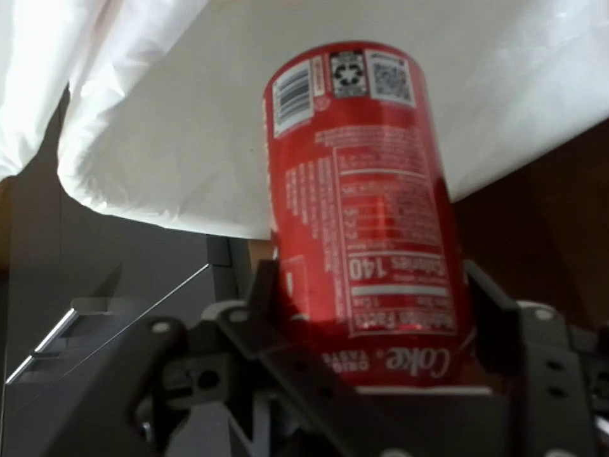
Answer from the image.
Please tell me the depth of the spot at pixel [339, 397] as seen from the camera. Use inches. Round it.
3 in from the camera.

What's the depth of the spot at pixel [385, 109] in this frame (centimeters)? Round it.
About 15 cm from the camera.

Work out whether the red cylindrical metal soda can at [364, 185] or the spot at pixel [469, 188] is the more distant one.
The spot at pixel [469, 188], I'd say.

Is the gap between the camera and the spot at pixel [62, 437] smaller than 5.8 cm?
No.

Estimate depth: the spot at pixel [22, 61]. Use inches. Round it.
Depth: 6 in.

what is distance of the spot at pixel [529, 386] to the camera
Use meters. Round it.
Its depth is about 0.09 m.

